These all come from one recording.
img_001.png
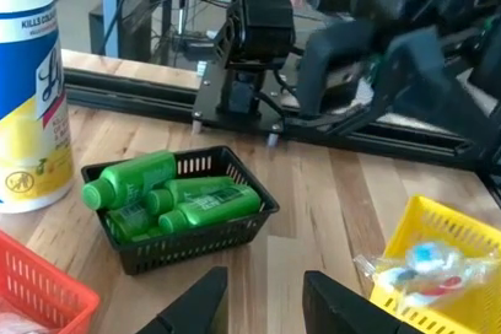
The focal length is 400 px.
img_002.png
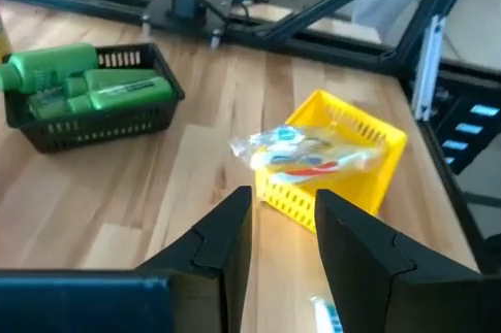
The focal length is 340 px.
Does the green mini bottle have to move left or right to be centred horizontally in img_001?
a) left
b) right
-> b) right
